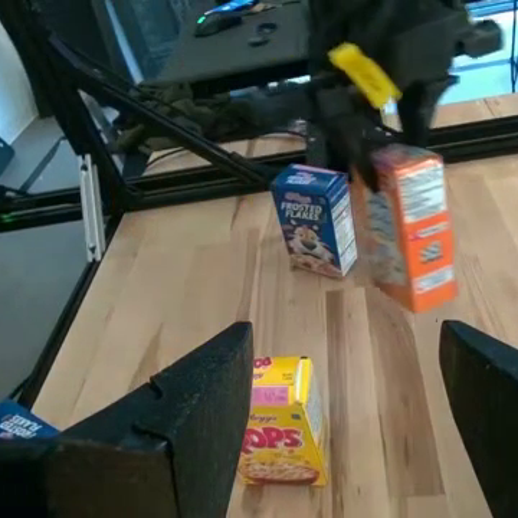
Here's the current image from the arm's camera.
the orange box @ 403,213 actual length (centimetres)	13.5
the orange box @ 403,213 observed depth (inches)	13.6
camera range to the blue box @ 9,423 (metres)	0.326
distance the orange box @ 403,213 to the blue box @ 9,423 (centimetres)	31.9
